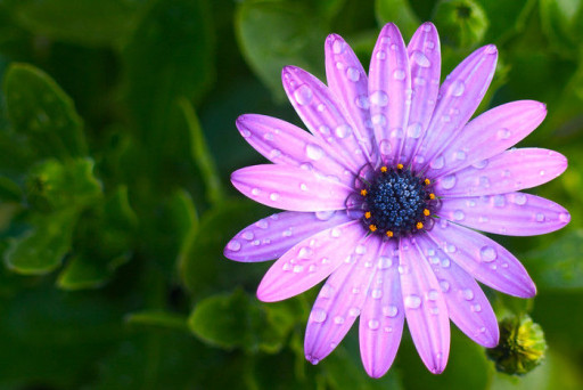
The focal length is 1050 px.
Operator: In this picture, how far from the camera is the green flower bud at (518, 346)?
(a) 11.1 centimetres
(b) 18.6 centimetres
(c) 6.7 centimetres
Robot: (b) 18.6 centimetres
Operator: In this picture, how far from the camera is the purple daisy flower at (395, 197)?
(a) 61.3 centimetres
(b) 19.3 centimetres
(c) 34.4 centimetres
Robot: (b) 19.3 centimetres
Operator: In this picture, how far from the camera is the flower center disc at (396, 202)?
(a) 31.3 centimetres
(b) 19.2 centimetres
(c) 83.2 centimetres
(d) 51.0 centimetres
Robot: (b) 19.2 centimetres
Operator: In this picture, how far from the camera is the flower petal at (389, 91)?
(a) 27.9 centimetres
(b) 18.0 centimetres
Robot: (b) 18.0 centimetres
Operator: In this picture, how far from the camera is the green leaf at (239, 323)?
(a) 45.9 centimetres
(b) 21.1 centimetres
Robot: (b) 21.1 centimetres
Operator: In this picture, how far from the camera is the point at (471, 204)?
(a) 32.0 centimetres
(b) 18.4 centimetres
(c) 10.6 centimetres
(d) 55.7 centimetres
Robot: (b) 18.4 centimetres
